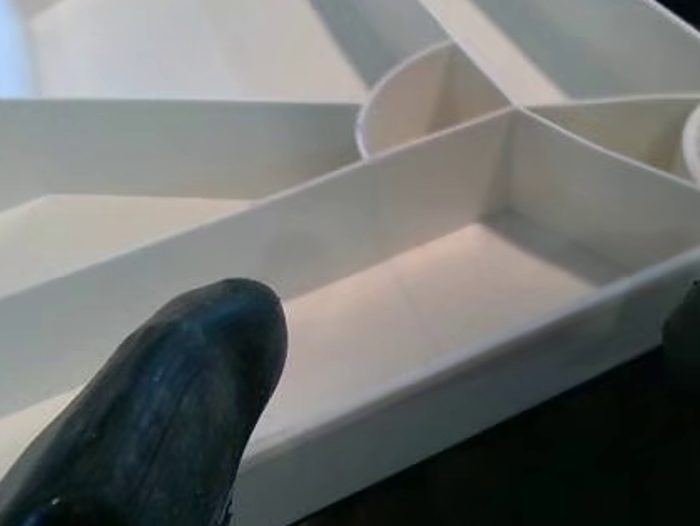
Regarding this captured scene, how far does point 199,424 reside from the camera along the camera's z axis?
74 mm

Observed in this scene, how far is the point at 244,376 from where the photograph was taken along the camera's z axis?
87 mm

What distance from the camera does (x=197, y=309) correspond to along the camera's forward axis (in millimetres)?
86

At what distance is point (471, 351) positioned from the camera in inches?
3.99

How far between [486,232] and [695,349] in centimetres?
6.9

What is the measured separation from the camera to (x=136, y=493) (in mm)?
64

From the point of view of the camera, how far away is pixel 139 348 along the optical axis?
0.08 meters

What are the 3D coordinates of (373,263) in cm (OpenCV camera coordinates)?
(0.5, 0.0, 14.9)

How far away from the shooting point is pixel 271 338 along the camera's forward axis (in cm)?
9.7

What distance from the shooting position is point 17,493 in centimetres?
6.2

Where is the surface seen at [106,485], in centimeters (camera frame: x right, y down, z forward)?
(-2.1, 1.9, 6.1)

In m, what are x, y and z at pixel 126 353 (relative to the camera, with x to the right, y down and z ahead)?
(-0.024, 0.010, 0.076)

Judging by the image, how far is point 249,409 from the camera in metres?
0.09
